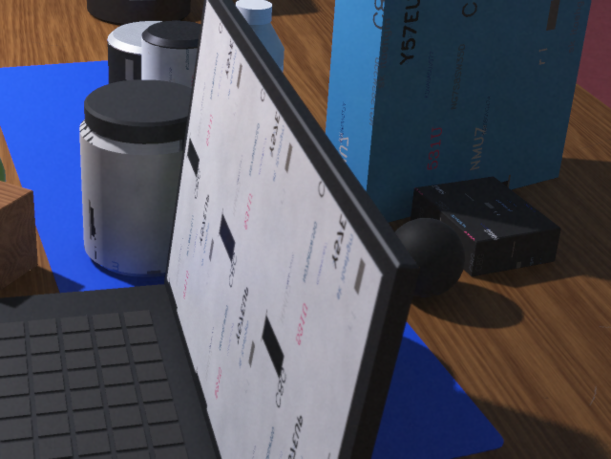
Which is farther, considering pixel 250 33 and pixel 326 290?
pixel 250 33

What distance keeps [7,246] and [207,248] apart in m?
0.180

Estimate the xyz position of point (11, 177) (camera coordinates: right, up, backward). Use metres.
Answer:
(-0.232, 0.041, -0.862)

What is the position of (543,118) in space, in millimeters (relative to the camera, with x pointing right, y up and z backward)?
(192, 90, -880)

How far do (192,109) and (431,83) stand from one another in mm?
219

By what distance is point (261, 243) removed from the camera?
495mm

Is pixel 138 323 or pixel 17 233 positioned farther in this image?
pixel 17 233

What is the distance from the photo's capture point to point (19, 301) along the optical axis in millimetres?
680

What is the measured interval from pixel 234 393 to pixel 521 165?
0.438 metres

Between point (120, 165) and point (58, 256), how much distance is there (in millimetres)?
101

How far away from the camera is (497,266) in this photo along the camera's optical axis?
772 mm

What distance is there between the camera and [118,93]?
72.6cm

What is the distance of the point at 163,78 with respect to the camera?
77.5 cm

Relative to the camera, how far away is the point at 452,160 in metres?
0.841

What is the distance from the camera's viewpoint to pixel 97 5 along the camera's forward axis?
1.212m

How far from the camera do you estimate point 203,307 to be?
59.9 centimetres

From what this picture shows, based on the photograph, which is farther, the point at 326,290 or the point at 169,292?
the point at 169,292
